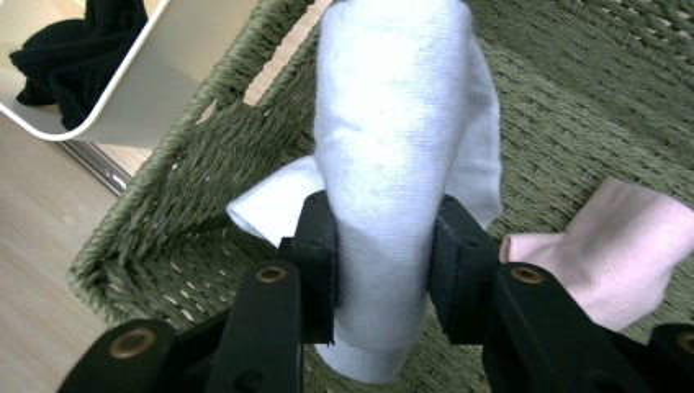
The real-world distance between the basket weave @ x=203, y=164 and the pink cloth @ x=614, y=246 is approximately 19.7 centimetres.
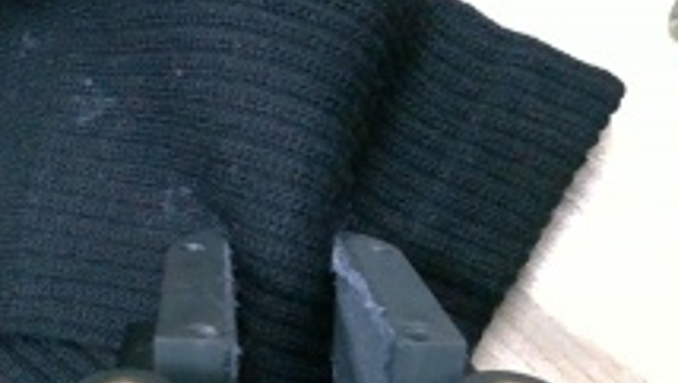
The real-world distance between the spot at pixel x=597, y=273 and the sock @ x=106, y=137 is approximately 7.9 centimetres.
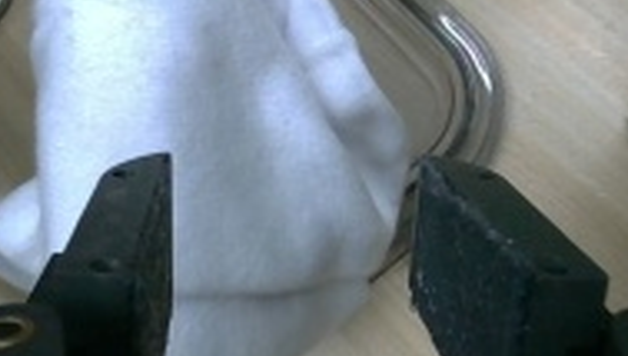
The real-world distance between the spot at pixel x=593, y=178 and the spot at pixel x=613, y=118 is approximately 1.6 centimetres.
